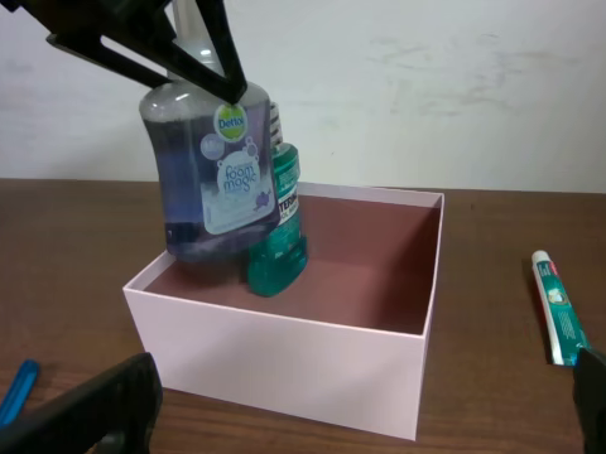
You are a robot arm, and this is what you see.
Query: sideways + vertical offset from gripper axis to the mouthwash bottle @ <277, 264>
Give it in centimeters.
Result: Left by 7.6 centimeters / down by 12.2 centimeters.
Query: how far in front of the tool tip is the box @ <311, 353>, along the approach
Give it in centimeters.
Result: 11.5 centimeters.
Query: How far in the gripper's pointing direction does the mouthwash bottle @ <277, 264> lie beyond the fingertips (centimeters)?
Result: 26.2 centimeters.
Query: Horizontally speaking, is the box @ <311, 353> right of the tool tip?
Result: No.
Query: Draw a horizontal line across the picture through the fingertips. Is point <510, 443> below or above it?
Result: Below.
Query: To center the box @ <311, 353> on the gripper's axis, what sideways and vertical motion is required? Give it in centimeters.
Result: Left by 2.7 centimeters / down by 9.7 centimeters.
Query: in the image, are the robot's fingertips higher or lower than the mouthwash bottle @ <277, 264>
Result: Lower.
